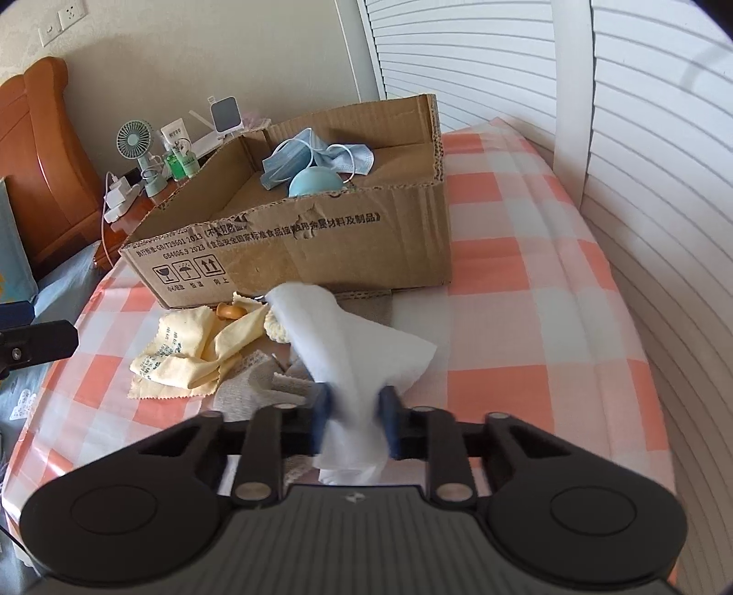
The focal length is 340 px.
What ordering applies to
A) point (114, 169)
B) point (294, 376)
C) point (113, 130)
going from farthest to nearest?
point (114, 169) → point (113, 130) → point (294, 376)

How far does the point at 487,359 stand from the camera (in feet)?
0.583

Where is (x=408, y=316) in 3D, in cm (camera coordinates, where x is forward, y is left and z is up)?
(21.1, -3.2, -0.2)

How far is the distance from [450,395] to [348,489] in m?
0.119

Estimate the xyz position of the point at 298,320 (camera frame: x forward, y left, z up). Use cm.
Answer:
(16.1, 2.8, -0.3)

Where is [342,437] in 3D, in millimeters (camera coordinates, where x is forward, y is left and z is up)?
(135, 6, -51)

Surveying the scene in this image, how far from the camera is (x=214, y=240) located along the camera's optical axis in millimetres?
208

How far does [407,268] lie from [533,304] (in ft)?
0.272

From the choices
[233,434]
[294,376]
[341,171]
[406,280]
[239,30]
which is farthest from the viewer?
[239,30]

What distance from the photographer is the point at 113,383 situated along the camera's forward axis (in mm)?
241

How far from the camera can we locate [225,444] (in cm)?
9.0

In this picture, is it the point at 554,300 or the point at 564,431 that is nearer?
the point at 564,431

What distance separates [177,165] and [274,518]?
86.8cm

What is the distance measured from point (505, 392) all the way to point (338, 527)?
0.136 metres

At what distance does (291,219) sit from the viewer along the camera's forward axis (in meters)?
0.188

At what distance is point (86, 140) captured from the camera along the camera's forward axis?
0.690 meters

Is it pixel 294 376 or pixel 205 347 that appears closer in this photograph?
pixel 294 376

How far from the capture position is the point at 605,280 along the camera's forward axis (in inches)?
7.48

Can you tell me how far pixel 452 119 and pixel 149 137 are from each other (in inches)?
27.55

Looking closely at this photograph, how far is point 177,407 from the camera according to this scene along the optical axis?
206mm

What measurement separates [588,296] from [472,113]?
1.472 ft

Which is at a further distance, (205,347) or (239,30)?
(239,30)

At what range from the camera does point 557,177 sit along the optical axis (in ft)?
1.013
